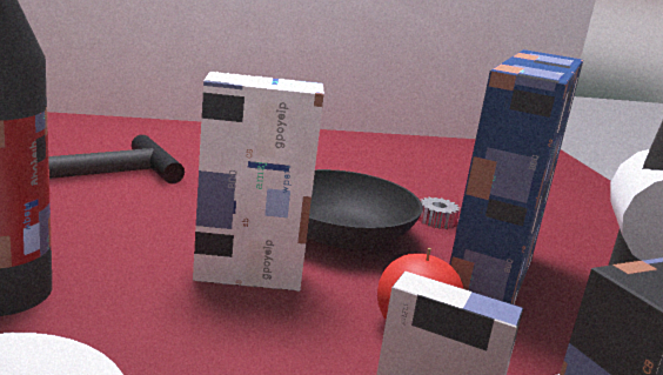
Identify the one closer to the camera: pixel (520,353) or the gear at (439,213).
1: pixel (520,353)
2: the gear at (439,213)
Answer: 1
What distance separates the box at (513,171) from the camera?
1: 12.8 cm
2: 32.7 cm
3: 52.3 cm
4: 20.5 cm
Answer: 3
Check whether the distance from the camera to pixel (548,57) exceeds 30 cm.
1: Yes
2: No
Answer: 1
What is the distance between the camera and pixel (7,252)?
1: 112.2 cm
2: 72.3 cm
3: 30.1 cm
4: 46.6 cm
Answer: 4
